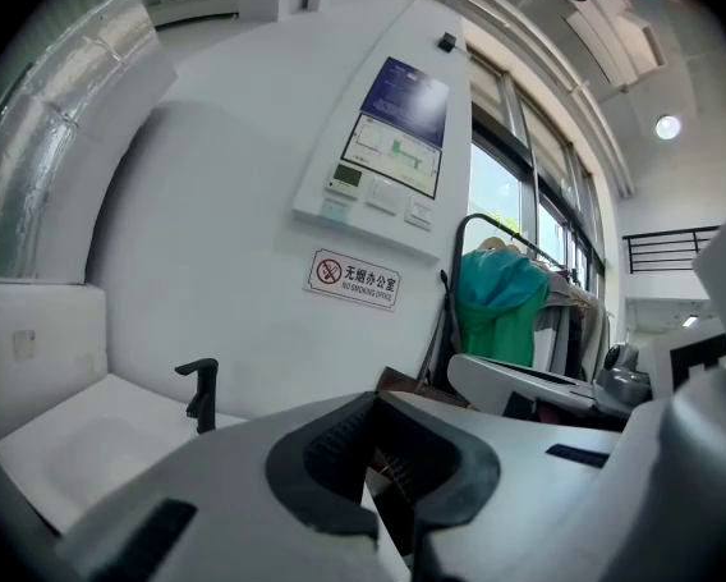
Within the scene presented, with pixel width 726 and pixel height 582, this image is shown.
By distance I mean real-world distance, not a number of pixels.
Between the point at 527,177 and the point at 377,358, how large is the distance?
188.7 centimetres

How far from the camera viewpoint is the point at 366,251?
1.699 feet

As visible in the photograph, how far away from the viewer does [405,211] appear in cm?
49.8

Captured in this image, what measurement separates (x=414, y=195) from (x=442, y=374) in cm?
52.2

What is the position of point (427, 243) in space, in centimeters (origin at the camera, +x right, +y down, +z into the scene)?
(18.0, -13.4, 51.5)

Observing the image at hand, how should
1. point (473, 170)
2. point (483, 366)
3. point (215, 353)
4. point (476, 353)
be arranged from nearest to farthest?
point (483, 366), point (215, 353), point (476, 353), point (473, 170)

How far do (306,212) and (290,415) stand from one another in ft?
1.469

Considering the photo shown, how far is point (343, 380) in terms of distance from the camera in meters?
0.487

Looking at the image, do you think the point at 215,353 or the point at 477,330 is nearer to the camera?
the point at 215,353

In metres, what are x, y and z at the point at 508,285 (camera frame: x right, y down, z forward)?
(0.429, -0.018, 0.486)

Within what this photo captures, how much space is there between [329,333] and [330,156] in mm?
463

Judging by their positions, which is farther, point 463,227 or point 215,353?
point 463,227

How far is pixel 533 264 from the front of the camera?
0.459 metres

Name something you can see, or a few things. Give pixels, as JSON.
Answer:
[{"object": "black faucet", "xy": [200, 393]}]

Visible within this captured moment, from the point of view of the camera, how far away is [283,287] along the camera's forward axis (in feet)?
1.502

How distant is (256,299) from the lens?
1.439ft

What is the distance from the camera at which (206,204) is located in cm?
40.1

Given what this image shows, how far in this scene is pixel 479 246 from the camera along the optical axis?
608mm
